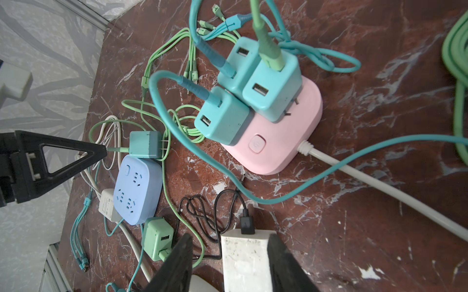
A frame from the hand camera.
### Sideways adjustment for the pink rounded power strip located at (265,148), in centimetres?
right 3.8

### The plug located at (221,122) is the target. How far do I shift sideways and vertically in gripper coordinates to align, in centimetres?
left 0.3; up 4.3

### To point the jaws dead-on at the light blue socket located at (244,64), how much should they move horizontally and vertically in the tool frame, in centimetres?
right 1.5; up 8.4

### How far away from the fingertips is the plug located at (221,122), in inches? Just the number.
3.3

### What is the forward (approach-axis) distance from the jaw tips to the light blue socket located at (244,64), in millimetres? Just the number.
80

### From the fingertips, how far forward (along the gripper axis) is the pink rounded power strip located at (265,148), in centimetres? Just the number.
8.0

